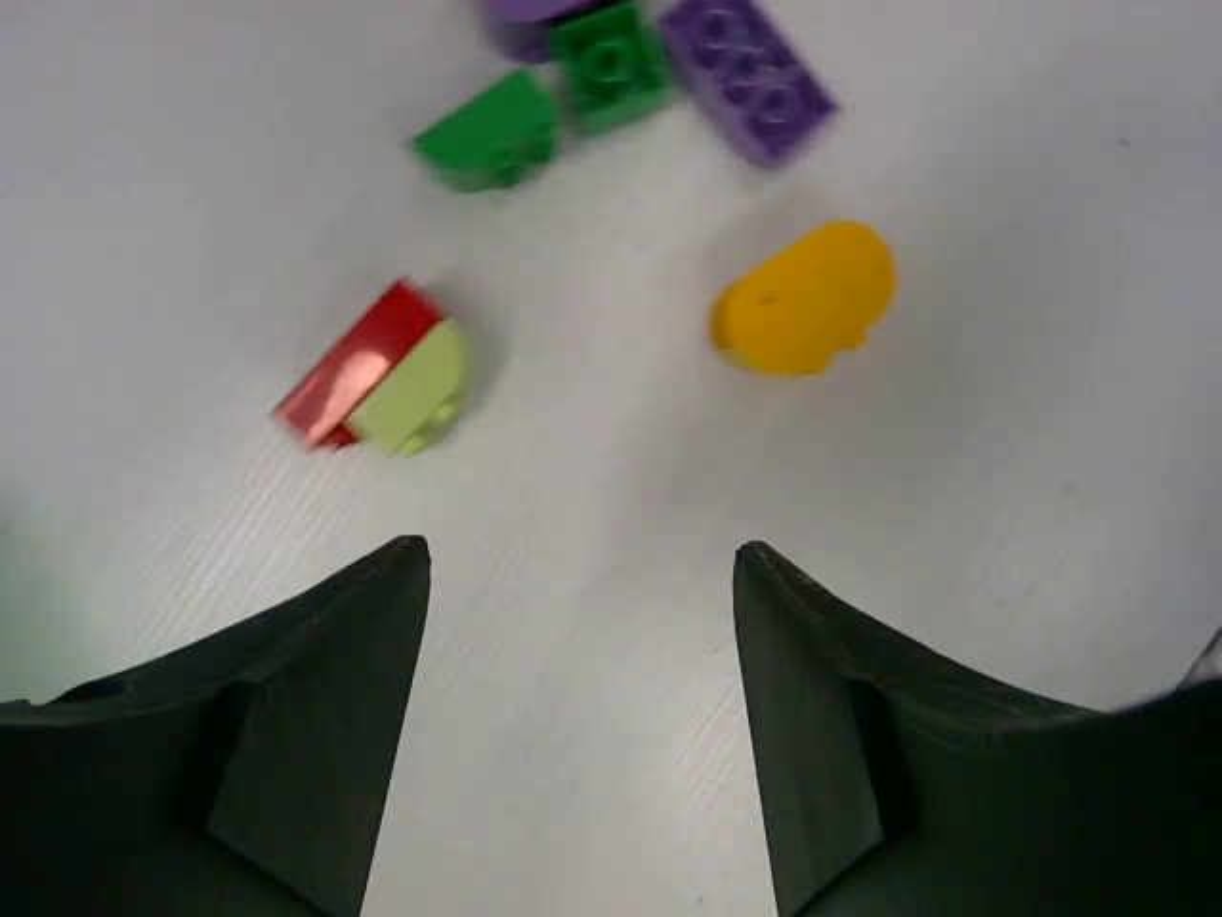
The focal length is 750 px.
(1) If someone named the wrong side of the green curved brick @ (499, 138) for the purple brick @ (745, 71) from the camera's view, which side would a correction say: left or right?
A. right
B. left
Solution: A
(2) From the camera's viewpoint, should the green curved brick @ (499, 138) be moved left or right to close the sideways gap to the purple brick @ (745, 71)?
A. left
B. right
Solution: B
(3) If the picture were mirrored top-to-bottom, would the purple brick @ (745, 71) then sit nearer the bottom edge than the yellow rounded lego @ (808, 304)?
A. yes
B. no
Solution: A
